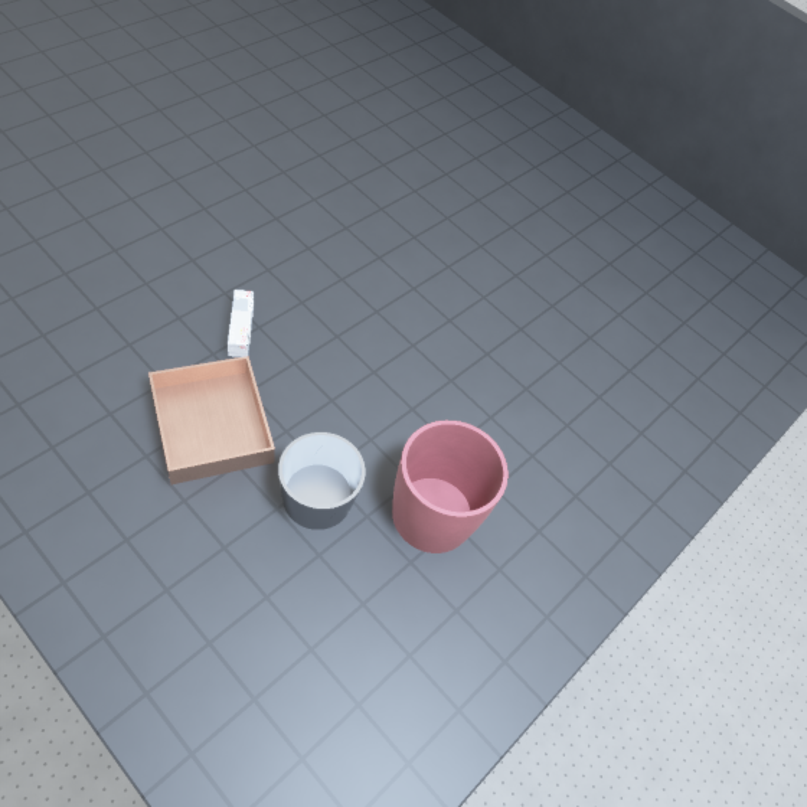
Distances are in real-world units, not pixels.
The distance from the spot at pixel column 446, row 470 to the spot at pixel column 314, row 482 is 12.0 cm.
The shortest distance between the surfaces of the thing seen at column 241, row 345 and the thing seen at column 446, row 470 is 20.0 cm.
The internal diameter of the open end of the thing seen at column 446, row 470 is 8.1 cm.
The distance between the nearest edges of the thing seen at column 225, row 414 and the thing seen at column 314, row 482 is 1.9 cm.
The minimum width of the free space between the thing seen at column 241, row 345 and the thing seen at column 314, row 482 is 13.3 cm.
